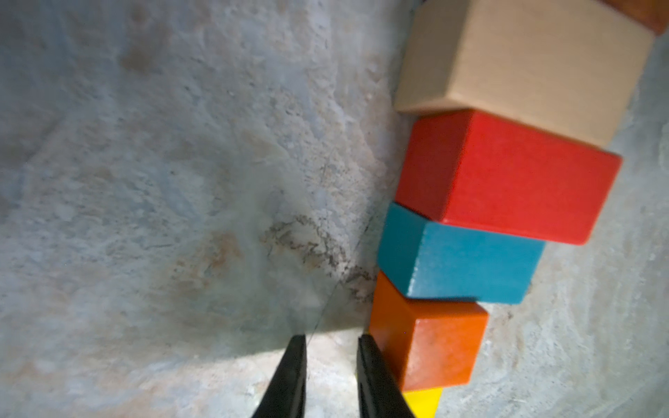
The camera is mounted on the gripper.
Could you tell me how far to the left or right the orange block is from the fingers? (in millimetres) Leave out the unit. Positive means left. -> -33
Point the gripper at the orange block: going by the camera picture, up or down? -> up
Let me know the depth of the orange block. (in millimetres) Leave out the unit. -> 76
